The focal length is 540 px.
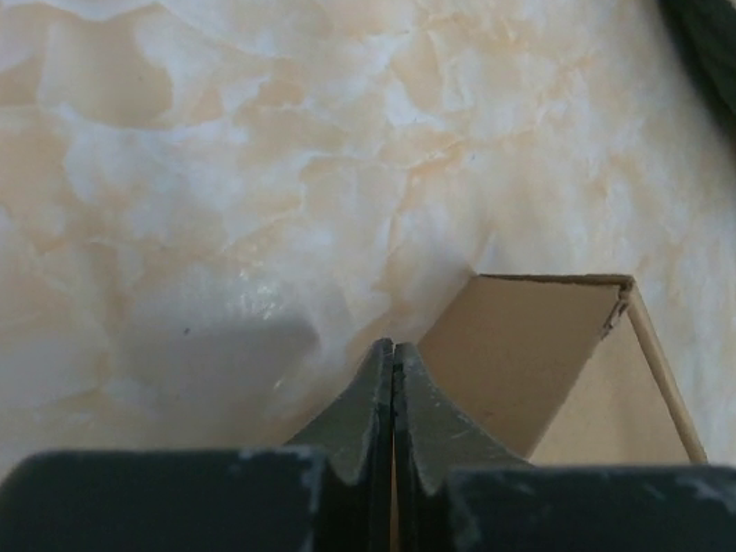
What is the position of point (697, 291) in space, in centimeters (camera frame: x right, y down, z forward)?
(19.8, 0.9, 31.2)

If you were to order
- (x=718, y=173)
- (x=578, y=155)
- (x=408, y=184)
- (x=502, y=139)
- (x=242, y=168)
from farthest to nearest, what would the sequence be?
(x=718, y=173) > (x=578, y=155) > (x=502, y=139) > (x=408, y=184) > (x=242, y=168)

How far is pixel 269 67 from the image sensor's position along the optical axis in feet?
0.493

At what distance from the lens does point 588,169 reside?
240mm

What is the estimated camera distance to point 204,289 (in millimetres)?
143

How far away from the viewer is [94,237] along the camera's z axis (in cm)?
12.8

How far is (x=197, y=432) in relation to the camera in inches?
5.65

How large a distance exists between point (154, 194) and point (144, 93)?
0.079 feet

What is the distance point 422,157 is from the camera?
0.183 metres

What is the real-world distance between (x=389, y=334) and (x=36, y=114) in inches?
4.41

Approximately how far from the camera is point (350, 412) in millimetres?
95

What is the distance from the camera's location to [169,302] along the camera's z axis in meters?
0.138

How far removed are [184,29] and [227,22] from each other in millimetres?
12

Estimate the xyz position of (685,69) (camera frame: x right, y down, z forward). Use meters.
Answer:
(0.175, -0.113, 0.287)

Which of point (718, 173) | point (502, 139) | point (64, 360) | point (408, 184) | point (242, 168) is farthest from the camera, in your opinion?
point (718, 173)

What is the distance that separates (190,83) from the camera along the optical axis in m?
0.138

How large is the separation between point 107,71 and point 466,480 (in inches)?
5.13

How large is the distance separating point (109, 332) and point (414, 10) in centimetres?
13.5

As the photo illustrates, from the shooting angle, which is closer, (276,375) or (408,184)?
(276,375)

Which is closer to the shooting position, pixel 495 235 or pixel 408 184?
pixel 408 184

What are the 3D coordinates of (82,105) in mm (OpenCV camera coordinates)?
(-64, -38, 125)

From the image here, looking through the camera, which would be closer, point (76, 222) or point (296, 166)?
point (76, 222)

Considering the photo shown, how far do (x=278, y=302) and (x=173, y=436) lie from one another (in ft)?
0.146
